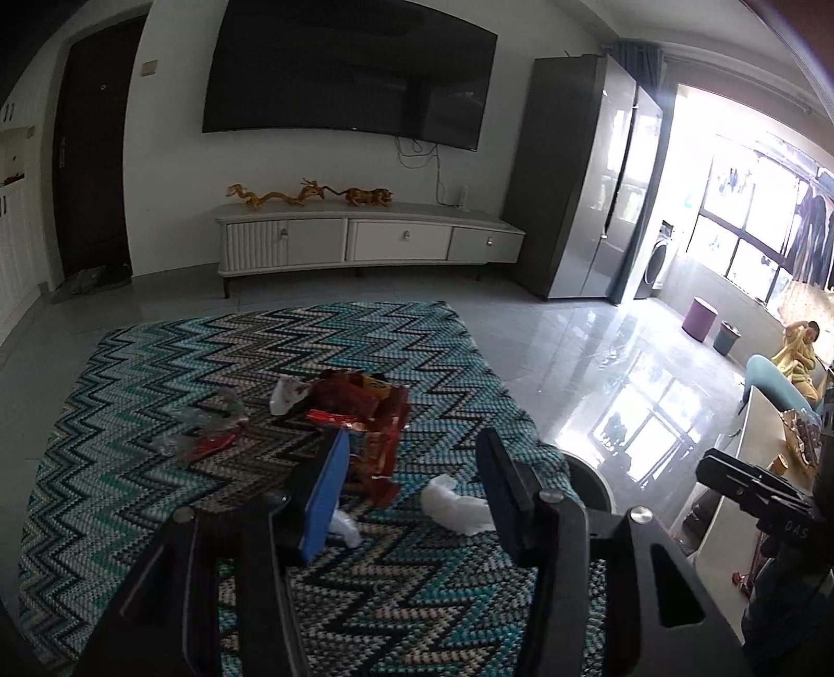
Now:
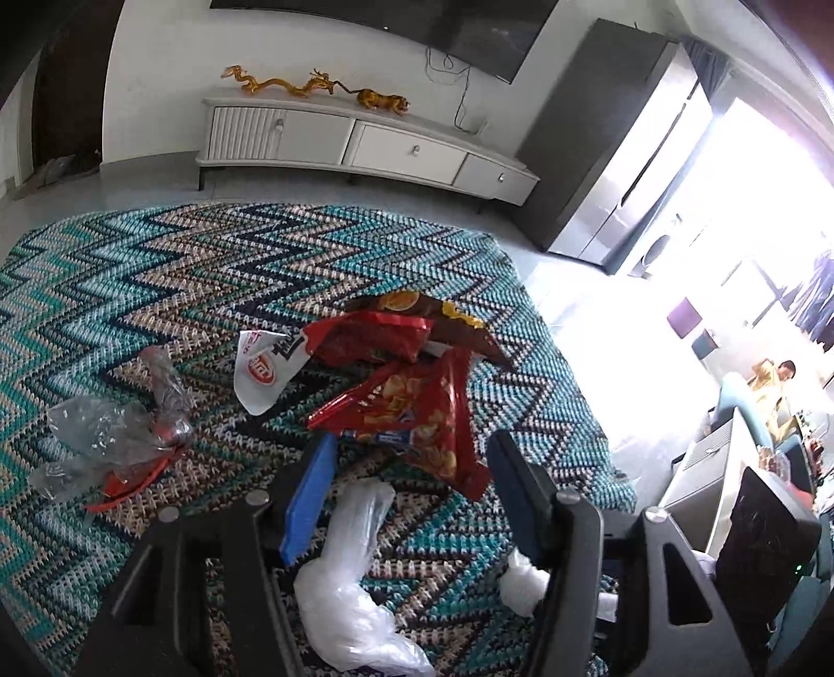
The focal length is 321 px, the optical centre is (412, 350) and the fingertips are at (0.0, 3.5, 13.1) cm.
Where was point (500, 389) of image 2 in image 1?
[444, 423]
